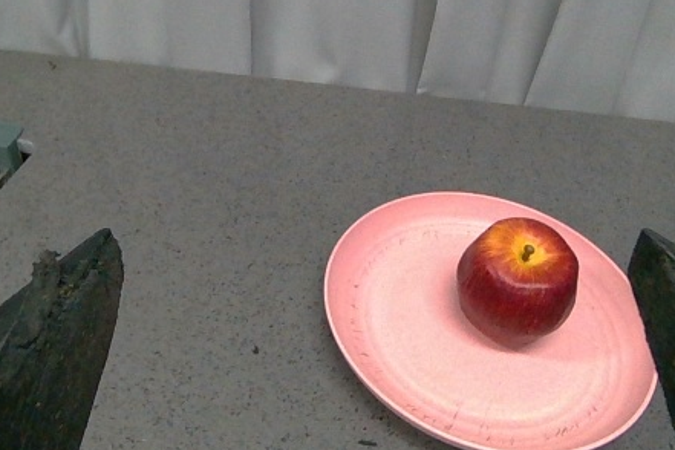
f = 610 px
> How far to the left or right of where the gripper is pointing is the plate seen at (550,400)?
Right: 0.142 m.
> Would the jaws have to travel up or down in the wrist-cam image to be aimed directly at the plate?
Down.
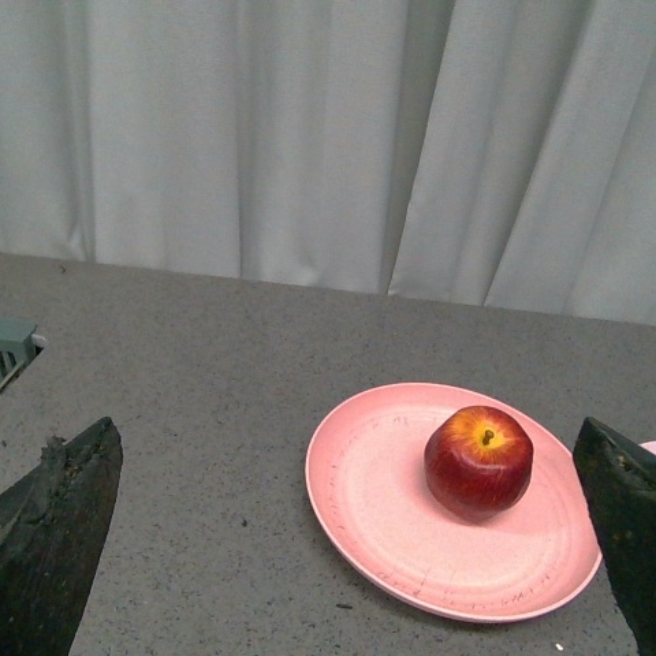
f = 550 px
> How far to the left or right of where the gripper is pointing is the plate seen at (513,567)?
Right: 0.150 m.
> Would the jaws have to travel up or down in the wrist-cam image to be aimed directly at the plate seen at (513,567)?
Down.
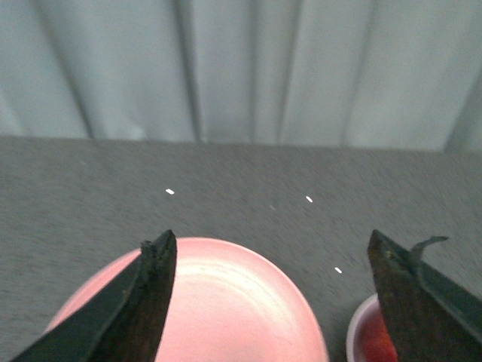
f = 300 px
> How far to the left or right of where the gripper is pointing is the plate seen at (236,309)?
Left: 0.014 m.
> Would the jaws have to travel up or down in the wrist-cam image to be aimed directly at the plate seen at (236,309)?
Down.
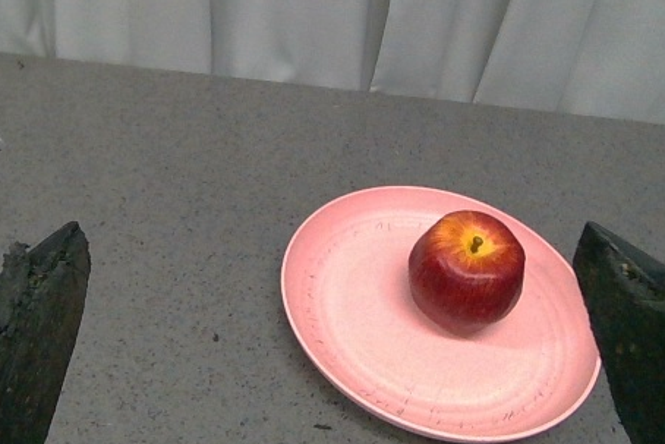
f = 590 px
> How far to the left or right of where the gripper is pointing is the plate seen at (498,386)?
Right: 0.142 m.
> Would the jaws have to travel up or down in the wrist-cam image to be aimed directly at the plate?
Down.
